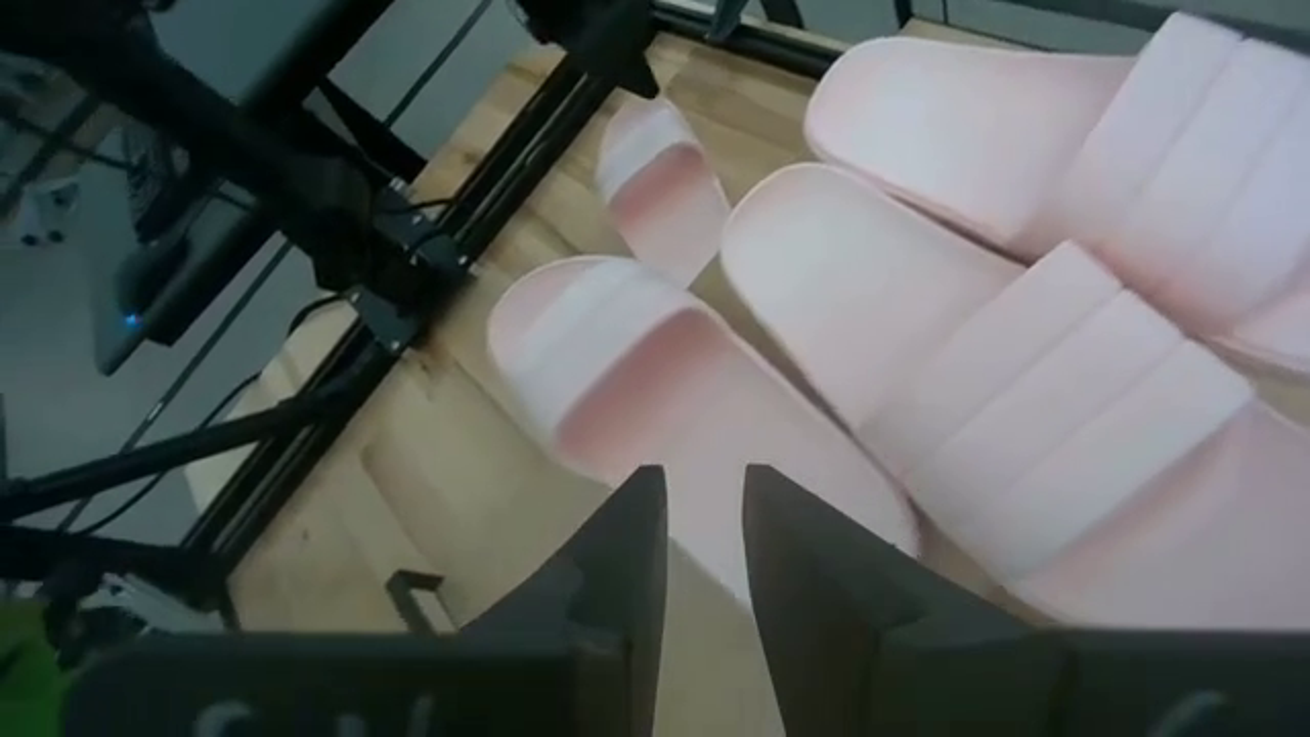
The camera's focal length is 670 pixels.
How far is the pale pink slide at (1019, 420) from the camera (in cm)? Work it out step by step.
Physical size ≈ 9.5 cm
Opposite edges: (937, 523), (1126, 288)
Size in pixels = √((1126 − 937)² + (523 − 288)²) = 302 px
Distance from the camera = focal length × physical size ÷ size in pixels = 670 × 9.5 ÷ 302 = 21.1 cm
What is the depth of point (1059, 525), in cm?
19.6
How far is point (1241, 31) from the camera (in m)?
0.229
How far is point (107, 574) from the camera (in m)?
0.601
